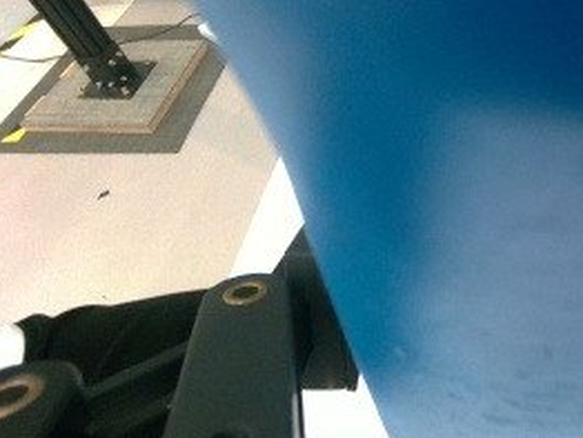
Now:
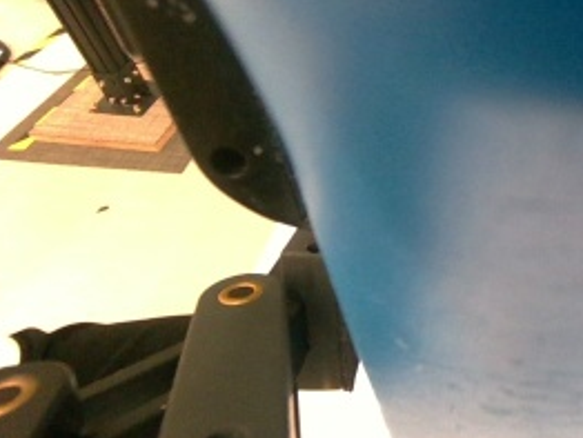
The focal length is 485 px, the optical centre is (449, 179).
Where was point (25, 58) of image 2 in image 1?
[6, 48]
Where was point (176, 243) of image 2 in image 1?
[180, 223]
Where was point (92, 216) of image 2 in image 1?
[92, 203]
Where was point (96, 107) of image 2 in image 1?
[84, 93]
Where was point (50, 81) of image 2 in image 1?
[34, 69]
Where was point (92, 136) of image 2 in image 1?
[83, 123]
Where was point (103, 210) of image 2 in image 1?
[103, 195]
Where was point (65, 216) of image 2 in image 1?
[66, 205]
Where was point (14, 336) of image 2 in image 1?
[19, 324]
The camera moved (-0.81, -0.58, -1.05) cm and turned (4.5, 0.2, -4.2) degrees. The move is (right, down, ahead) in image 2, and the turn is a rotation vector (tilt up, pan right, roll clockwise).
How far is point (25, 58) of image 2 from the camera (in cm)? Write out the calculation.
In image 1: (6, 48)
Lens distortion: small
Without the rotation = (6, 48) rotated by (-4.5, -0.2, 4.2) degrees = (21, 56)
Shift in x = 21 − 25 = -4 px, too small to triangulate
Depth ≈ 214.0 cm
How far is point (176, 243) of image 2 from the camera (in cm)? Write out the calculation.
In image 1: (180, 223)
Lens distortion: small
Without the rotation = (180, 223) rotated by (-4.5, -0.2, 4.2) degrees = (171, 242)
Shift in x = 171 − 176 = -5 px, too small to triangulate
Depth ≈ 122.4 cm
